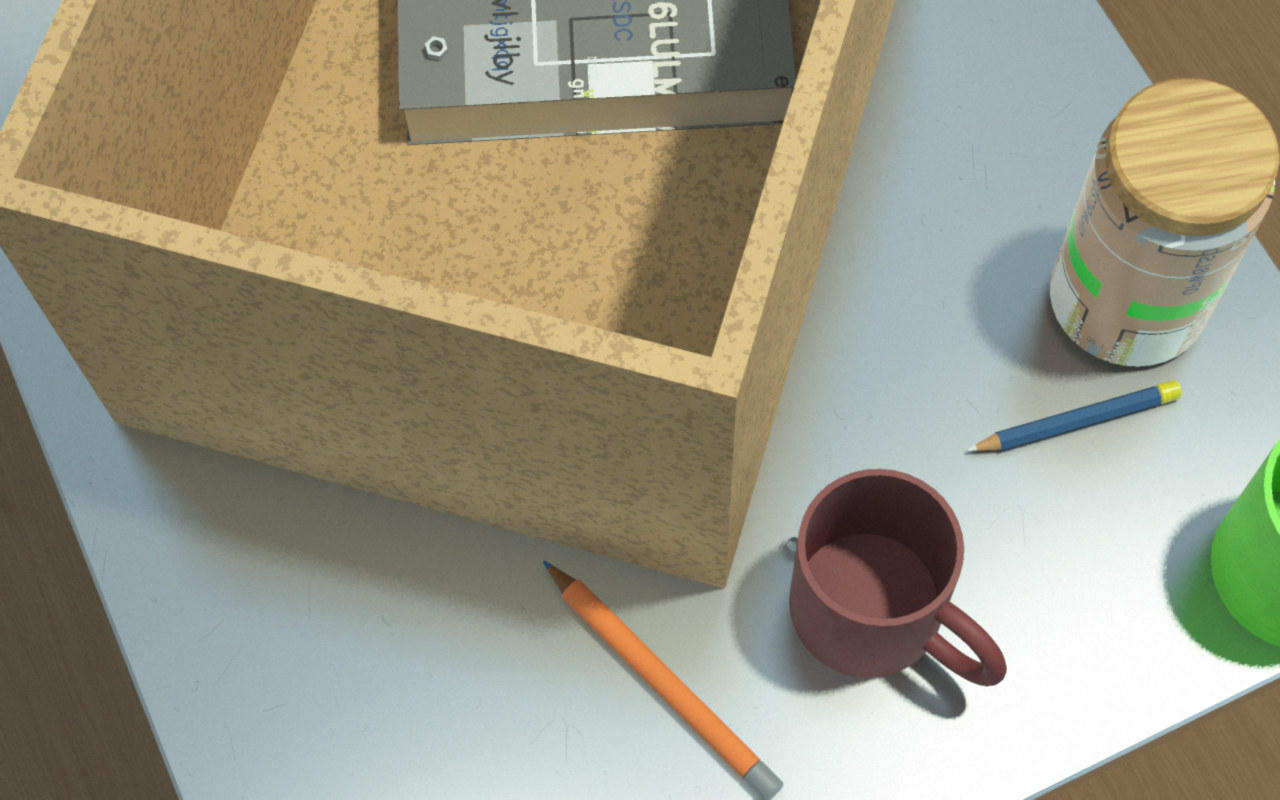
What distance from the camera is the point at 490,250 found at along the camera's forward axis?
3.333 feet

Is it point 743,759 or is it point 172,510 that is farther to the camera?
point 172,510

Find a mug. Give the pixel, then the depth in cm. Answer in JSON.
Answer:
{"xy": [885, 573], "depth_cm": 94.6}

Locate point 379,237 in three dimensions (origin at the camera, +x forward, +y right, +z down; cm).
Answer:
(102.0, -12.8, -8.0)

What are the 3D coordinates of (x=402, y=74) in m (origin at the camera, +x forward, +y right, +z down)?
(1.016, -0.116, -0.159)

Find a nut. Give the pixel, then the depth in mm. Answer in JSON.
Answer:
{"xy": [436, 42], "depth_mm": 1019}

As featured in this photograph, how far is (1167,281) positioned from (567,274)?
0.285m

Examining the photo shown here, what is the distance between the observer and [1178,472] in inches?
38.06

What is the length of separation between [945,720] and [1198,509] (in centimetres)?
15.7

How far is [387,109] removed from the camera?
3.440ft

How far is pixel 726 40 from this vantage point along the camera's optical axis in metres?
1.020

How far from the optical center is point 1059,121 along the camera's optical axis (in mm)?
1042

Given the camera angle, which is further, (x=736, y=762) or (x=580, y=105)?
(x=580, y=105)

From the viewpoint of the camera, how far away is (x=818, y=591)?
0.865 m

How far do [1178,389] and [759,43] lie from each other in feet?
0.857

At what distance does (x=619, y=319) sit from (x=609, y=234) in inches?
1.82

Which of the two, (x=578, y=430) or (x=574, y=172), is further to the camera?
(x=574, y=172)

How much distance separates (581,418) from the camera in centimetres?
80.9

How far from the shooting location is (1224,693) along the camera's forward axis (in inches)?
36.42
